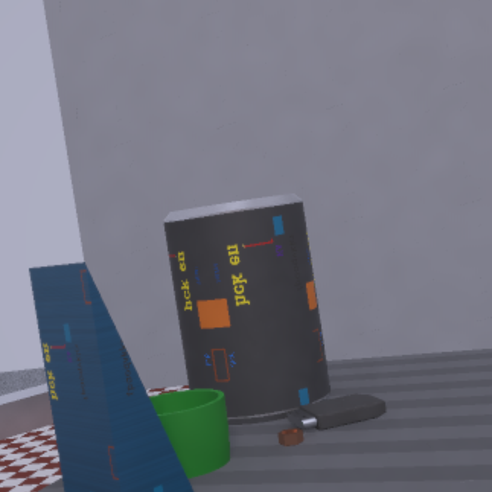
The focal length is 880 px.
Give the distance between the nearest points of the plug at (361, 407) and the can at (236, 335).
Around 7 millimetres

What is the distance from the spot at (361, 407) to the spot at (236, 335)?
Around 69 millimetres

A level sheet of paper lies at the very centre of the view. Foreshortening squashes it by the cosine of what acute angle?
Around 88°

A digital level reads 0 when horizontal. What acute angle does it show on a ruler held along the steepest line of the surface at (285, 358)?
Around 90°

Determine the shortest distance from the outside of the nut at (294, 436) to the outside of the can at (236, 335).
Around 36 millimetres

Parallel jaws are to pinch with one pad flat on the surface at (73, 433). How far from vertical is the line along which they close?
Around 90°

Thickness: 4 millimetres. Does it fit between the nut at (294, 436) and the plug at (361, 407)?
Yes

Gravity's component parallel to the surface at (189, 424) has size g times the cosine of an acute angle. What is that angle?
Around 1°

